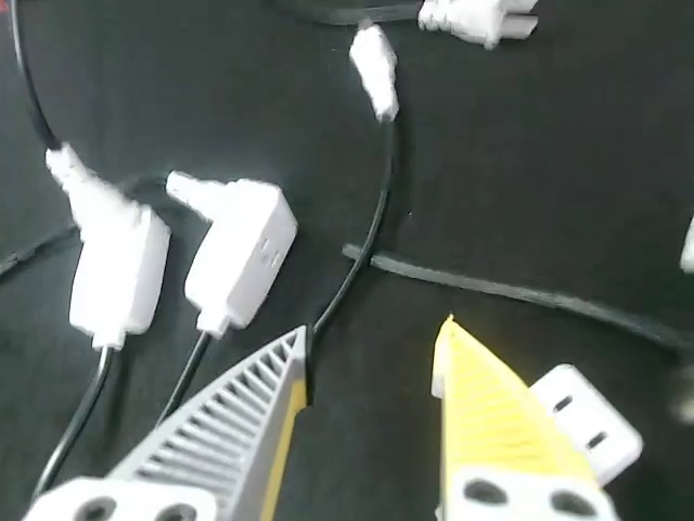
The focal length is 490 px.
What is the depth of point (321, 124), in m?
0.243
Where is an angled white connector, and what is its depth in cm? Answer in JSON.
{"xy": [241, 248], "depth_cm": 18.4}
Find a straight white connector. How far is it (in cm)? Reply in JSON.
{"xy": [114, 266], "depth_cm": 19.6}
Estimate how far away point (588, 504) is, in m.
0.072
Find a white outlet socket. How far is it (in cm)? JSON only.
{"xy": [591, 429], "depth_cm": 14.9}
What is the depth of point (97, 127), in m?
0.279
